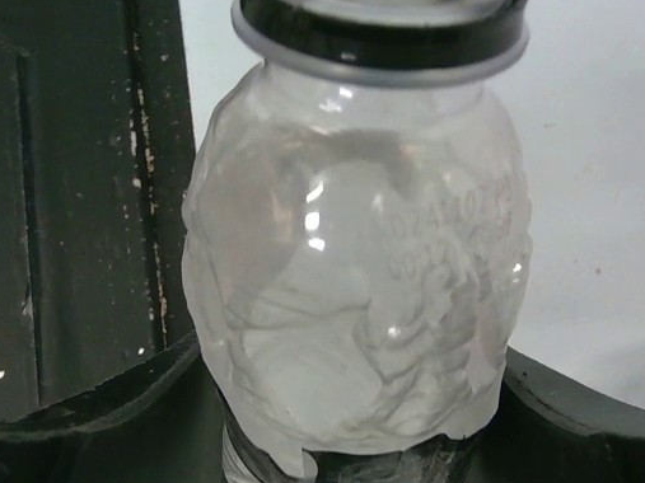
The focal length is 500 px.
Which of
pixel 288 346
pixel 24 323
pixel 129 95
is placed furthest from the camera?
pixel 129 95

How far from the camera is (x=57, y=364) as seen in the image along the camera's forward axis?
26.6cm

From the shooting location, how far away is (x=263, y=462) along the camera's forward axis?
0.092 m

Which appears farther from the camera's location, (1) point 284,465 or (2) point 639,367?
(2) point 639,367

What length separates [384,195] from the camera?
0.068 metres

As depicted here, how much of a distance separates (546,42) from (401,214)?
13.72 inches

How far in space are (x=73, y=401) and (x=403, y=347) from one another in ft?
0.179

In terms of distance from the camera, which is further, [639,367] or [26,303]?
[639,367]

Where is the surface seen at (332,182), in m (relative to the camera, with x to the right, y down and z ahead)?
(0.001, -0.008, 0.068)

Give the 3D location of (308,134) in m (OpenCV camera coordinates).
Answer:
(-0.002, -0.015, 0.072)

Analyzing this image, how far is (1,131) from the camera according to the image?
11.30 inches

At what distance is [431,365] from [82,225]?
259mm

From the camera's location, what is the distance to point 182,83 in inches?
12.32

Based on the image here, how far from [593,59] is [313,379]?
1.228ft

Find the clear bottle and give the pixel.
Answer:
(359, 249)

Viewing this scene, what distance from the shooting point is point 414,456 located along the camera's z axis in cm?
8.7

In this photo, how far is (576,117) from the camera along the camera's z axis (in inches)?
13.45

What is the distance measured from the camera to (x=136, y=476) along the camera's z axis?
0.243 feet
